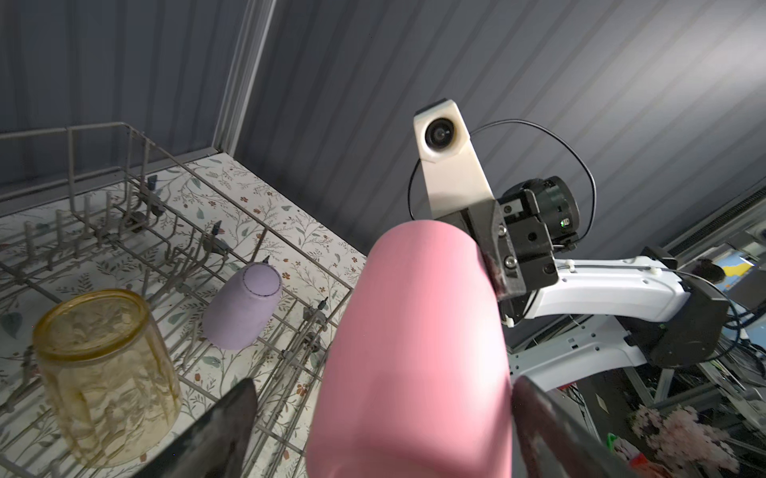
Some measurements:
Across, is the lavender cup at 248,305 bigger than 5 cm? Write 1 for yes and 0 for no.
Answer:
1
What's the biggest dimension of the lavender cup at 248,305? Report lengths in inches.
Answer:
4.8 in or so.
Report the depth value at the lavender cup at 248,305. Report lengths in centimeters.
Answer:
Looks like 31.7 cm.
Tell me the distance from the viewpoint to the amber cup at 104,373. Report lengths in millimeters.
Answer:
Somewhere near 190 mm.
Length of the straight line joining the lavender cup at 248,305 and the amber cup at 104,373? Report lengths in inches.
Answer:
About 5.3 in, straight-line.
